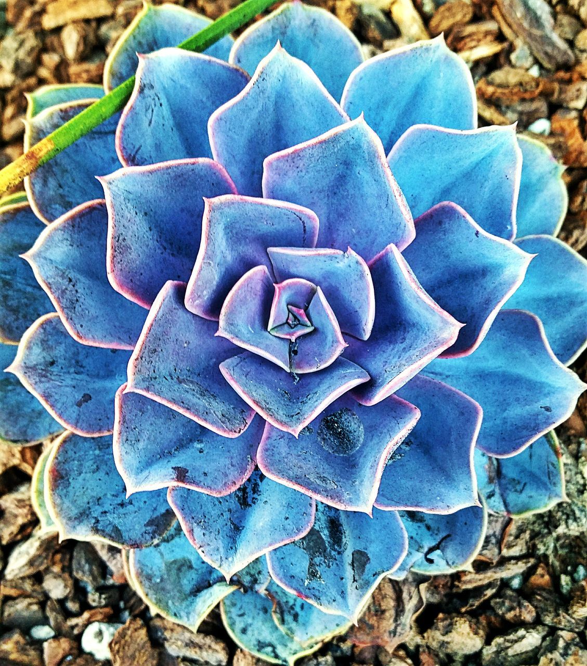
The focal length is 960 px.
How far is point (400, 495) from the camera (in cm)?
27.1
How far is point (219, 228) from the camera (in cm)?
25.5
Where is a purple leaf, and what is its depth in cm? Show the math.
Pixel: (399, 329)
Opposite edges: (386, 397), (404, 259)
Size in the image = √((404 − 386)² + (397 − 259)²) = 139 px
Physical size ≈ 3.7 cm
Distance from the camera = focal length × physical size ÷ size in the image = 960 × 3.7 ÷ 139 = 25.6 cm
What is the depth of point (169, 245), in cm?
27.0
